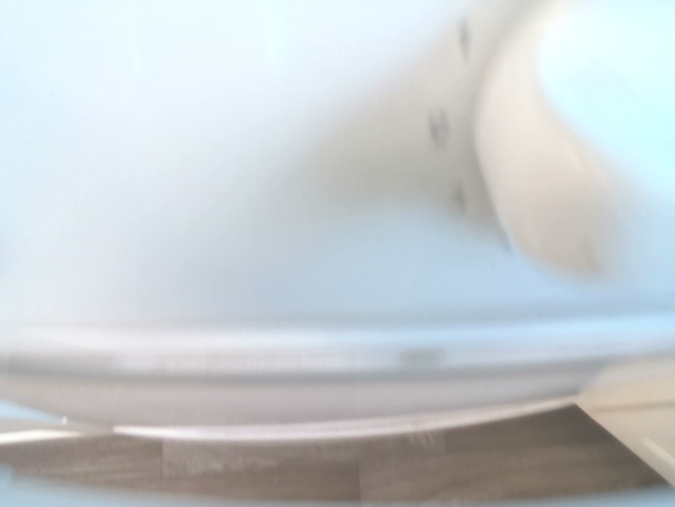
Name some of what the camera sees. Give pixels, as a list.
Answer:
- rounded white knob [543, 158]
- cream cabinet [643, 407]

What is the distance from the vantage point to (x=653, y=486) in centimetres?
97.4
